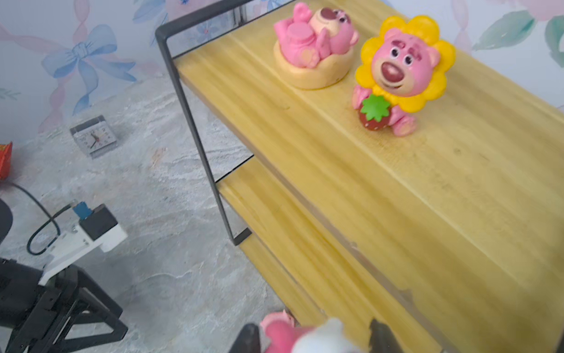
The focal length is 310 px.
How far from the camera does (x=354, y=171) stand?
19.2cm

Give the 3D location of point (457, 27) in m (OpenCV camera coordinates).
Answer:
(0.291, -0.231, 0.476)

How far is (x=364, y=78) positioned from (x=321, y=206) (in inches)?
3.26

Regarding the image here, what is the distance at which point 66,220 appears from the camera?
0.560 m

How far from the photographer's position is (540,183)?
18.5 centimetres

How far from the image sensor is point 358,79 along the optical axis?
0.197 meters

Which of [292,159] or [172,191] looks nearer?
[292,159]

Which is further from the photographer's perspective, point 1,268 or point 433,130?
point 1,268

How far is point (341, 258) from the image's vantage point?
0.338 m

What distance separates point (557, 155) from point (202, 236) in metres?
0.485

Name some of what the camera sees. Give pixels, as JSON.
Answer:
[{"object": "sunflower ring", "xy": [404, 72]}]

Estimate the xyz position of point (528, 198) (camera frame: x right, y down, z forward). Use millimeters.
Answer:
(156, 13, 180)

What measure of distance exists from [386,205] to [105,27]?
721 mm

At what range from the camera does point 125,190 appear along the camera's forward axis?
59.0 cm

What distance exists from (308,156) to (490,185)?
0.388 ft

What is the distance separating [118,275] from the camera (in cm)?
51.5

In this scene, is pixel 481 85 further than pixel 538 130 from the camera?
Yes

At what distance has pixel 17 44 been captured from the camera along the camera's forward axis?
59.5 centimetres
